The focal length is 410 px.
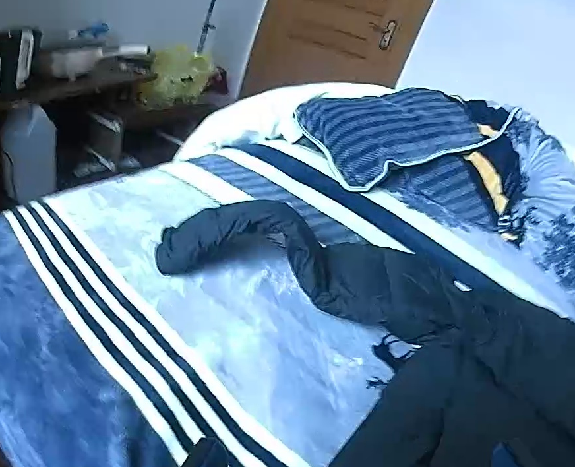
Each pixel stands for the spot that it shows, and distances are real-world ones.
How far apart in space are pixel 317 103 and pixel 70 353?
2.794 feet

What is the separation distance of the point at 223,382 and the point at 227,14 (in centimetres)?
240.5

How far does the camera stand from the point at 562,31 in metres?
1.446

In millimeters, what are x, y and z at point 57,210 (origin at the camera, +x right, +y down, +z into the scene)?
(-350, -56, 551)

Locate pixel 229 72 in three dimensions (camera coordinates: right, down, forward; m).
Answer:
(-0.403, -1.073, 2.519)

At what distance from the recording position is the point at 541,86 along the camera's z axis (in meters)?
1.593

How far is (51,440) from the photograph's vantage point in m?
0.269

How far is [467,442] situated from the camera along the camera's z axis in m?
0.330

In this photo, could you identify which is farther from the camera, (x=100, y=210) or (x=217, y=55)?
(x=217, y=55)

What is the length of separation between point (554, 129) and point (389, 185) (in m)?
1.279

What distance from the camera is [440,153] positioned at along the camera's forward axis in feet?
2.966

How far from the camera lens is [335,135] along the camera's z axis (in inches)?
37.64

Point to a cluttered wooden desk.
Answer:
(26, 86)

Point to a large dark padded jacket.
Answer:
(487,442)

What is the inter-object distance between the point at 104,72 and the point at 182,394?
1.398m

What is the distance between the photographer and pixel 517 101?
1.685m

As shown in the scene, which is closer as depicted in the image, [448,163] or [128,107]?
[448,163]

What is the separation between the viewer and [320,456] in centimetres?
32.2

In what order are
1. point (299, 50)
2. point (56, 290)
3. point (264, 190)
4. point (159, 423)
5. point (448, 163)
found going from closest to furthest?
1. point (159, 423)
2. point (56, 290)
3. point (264, 190)
4. point (448, 163)
5. point (299, 50)
